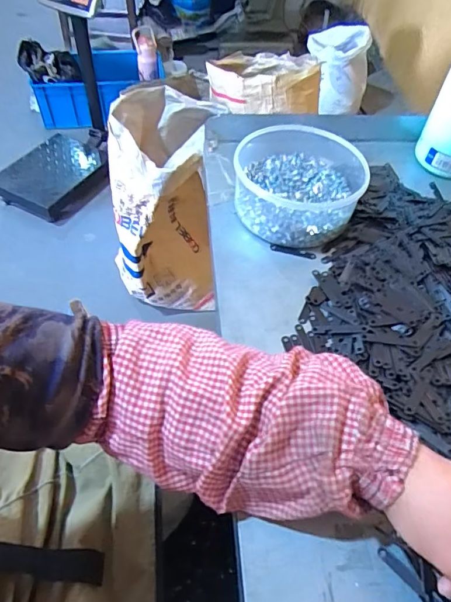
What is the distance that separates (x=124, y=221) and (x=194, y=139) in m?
0.285

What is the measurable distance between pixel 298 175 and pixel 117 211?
73.3 cm

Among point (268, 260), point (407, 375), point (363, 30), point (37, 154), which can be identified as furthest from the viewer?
point (363, 30)

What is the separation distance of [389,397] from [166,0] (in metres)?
2.629

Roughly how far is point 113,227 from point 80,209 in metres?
0.167

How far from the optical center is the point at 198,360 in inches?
12.76

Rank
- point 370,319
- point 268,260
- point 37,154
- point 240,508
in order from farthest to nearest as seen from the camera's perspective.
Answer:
1. point 37,154
2. point 268,260
3. point 370,319
4. point 240,508

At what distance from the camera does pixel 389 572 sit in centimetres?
31.1

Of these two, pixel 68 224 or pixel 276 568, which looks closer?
pixel 276 568

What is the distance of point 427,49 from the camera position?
240.2cm

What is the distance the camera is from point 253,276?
0.467 metres

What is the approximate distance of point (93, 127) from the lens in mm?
1960

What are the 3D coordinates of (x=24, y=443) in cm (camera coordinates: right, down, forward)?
(-13.9, 9.9, 30.5)

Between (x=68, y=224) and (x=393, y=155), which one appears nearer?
(x=393, y=155)

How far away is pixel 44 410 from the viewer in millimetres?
283

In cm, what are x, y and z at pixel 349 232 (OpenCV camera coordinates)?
(14.7, -8.1, 52.0)

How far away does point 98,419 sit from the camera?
0.311 m

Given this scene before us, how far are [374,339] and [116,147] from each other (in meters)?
0.885

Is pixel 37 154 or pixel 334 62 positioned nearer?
pixel 37 154

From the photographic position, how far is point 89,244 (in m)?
1.651

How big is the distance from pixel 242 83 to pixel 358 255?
2.835 feet

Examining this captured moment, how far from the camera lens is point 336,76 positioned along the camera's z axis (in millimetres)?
2043

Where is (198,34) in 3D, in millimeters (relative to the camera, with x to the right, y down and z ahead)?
(-153, -1533, 2532)
